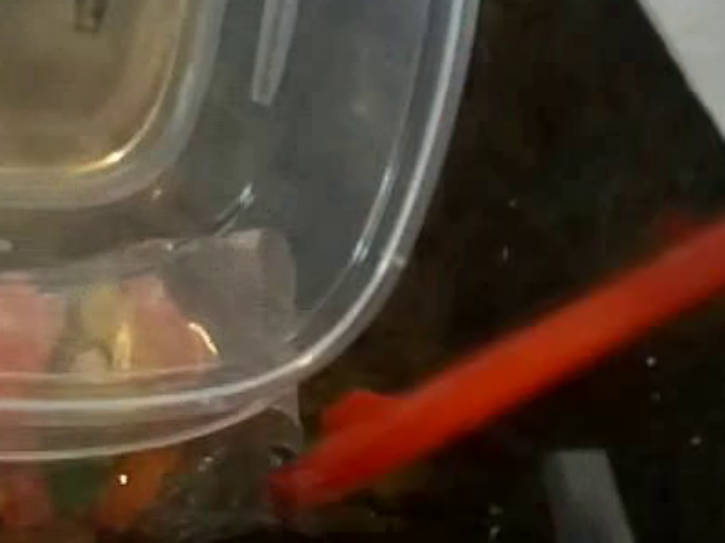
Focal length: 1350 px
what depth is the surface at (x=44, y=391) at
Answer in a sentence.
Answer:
The surface at (x=44, y=391) sits about 25.4 centimeters away.
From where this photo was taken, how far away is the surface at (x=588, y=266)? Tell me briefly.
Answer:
About 40.1 centimeters from the camera.
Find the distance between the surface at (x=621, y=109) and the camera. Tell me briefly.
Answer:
About 39.1 centimeters.
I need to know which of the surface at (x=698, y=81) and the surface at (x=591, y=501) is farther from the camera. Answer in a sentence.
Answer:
The surface at (x=698, y=81) is the more distant one.
